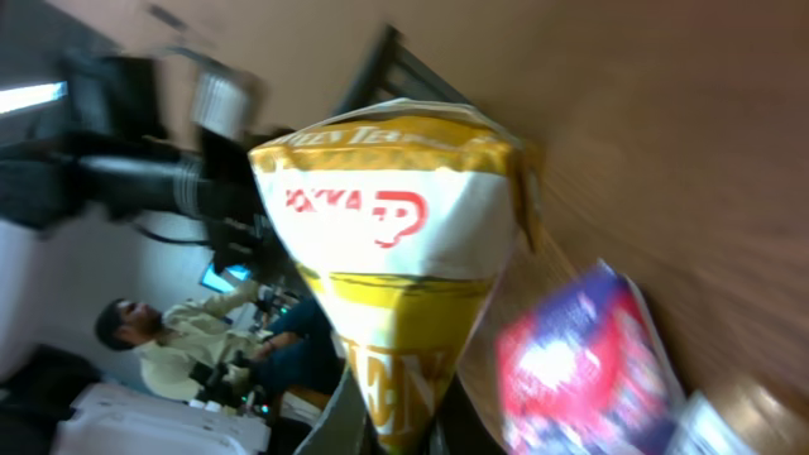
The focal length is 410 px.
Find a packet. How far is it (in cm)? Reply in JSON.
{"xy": [590, 392], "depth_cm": 26.1}
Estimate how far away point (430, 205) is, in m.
0.06
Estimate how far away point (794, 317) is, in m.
0.24
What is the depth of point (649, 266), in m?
0.34
